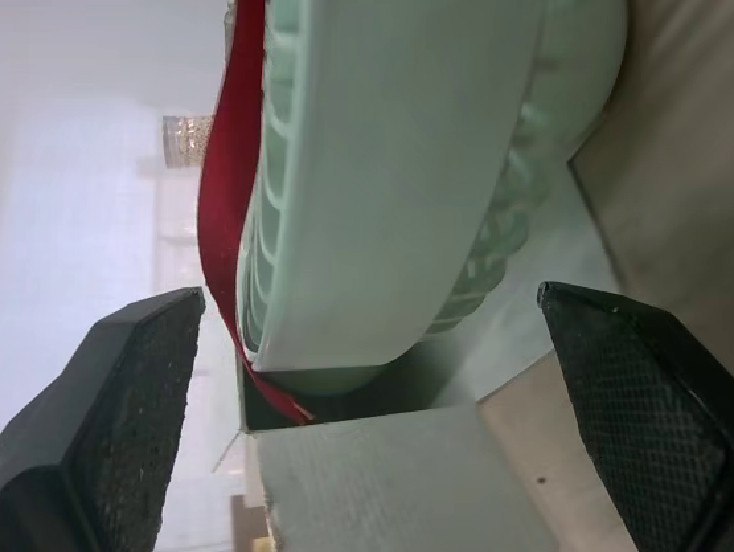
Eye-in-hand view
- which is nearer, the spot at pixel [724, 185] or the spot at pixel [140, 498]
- The spot at pixel [140, 498]
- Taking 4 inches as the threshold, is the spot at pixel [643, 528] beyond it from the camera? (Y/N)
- N
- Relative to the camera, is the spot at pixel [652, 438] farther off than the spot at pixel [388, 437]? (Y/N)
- N
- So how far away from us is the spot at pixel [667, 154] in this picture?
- 4.2 inches
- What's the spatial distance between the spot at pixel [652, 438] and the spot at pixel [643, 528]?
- 0.5 inches
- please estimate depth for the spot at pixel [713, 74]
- 3.7 inches
